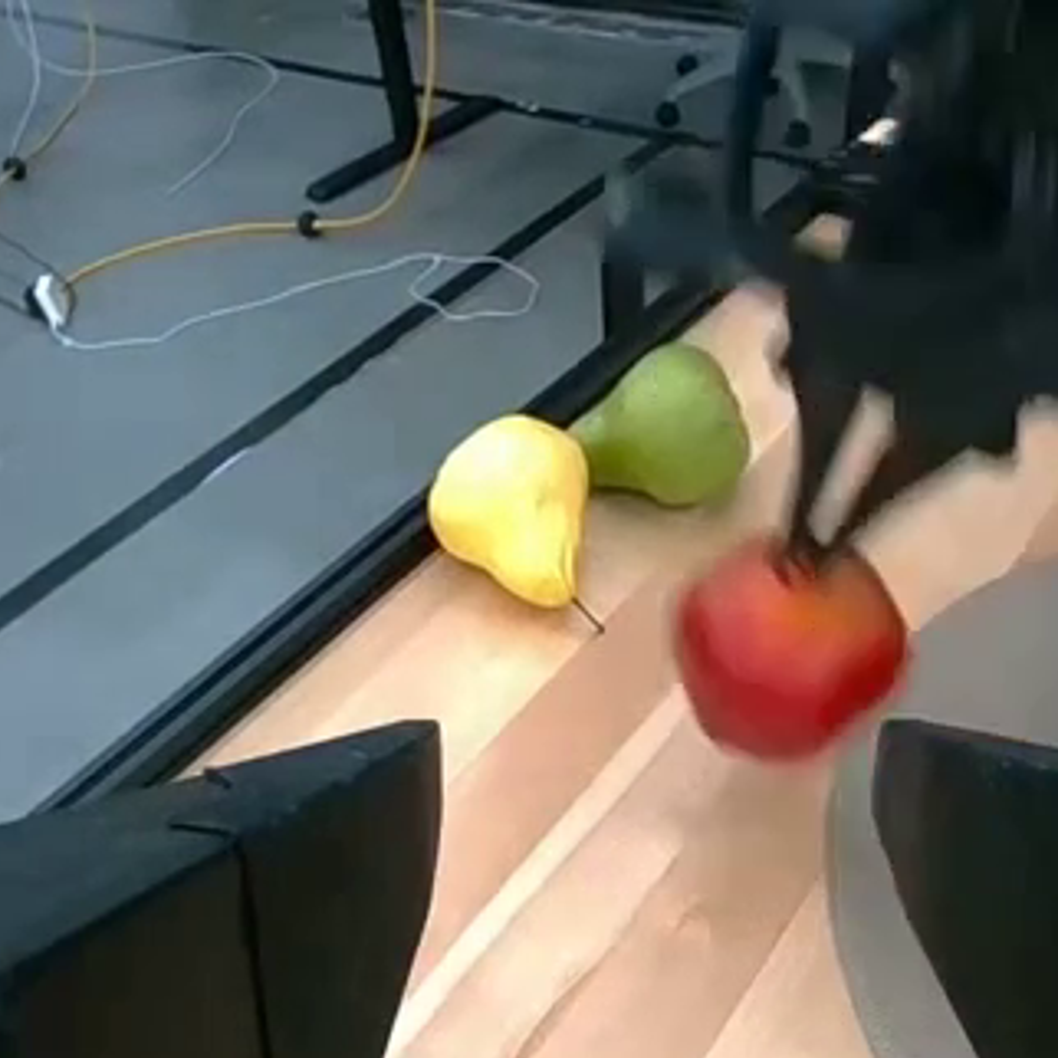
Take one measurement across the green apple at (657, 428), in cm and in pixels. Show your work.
True span ≈ 8.0 cm
Edges: (630, 373), (696, 505)
Span in pixels = √((696 − 630)² + (505 − 373)²) = 148 px
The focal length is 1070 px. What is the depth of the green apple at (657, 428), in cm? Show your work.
Depth = focal length × true span / span in pixels = 1070 × 8.0 / 148 = 57.8 cm
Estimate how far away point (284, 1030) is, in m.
0.068
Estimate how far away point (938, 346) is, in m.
0.262
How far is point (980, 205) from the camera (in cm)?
25.2
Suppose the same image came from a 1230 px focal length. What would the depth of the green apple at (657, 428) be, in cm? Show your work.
Depth = focal length × true span / span in pixels = 1230 × 8.0 / 148 = 66.5 cm
